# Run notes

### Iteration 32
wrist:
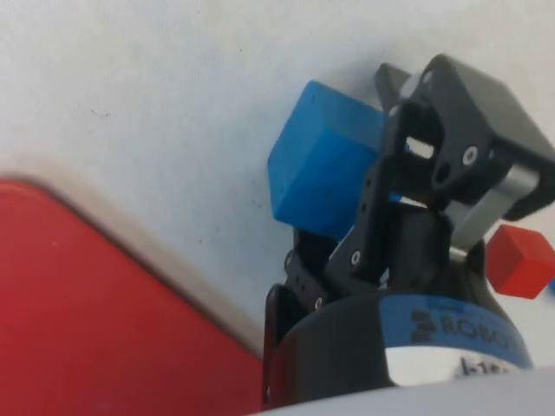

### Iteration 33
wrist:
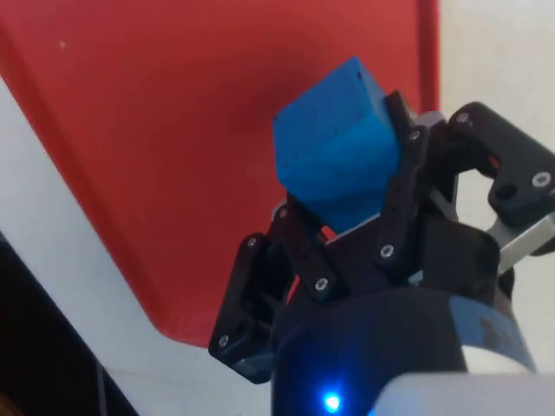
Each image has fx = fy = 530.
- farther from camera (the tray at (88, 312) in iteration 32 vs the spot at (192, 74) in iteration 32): the tray at (88, 312) in iteration 32
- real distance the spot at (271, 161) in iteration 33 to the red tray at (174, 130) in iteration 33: 7.1 cm
